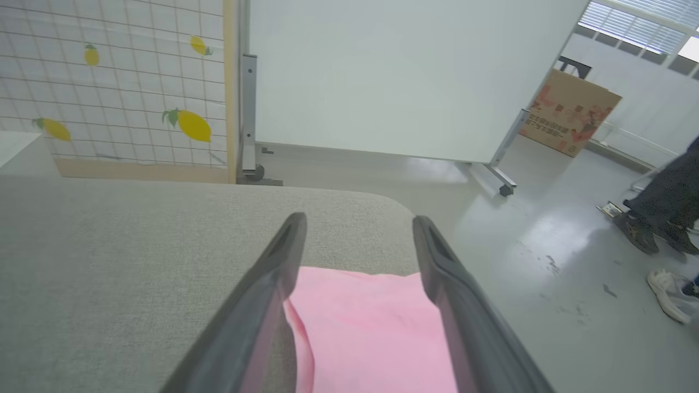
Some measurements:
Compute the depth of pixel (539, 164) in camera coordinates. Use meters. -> 1.613 meters.
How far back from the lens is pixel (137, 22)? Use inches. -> 22.1 inches.
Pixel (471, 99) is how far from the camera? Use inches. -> 41.5 inches.
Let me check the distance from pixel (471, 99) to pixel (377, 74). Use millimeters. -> 410 millimeters.
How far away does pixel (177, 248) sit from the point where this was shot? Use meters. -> 0.247 meters.
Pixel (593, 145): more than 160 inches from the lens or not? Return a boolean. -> False
